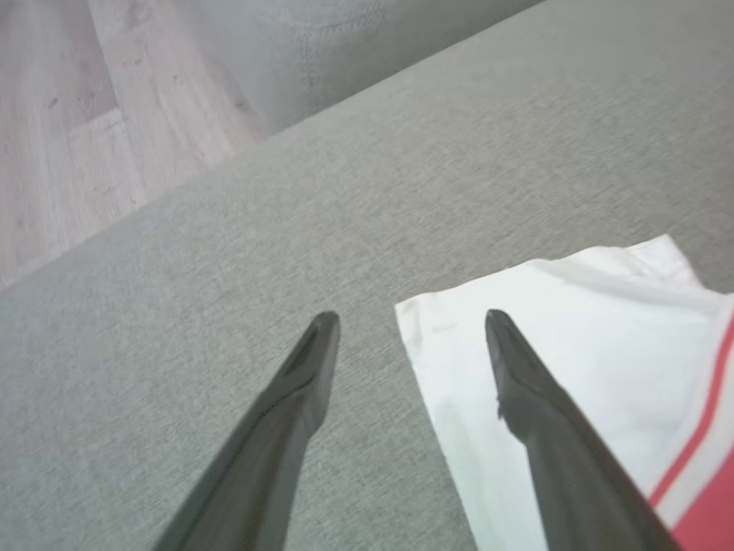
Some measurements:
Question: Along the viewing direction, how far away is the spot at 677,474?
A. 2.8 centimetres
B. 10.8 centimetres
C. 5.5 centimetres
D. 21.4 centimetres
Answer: B

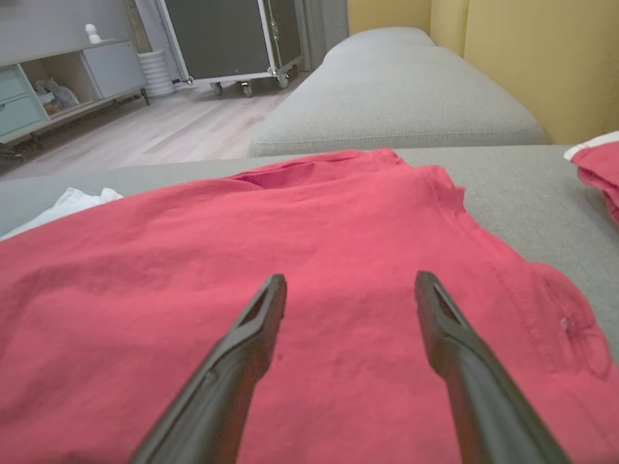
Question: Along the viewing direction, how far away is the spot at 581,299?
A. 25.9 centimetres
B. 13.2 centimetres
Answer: B

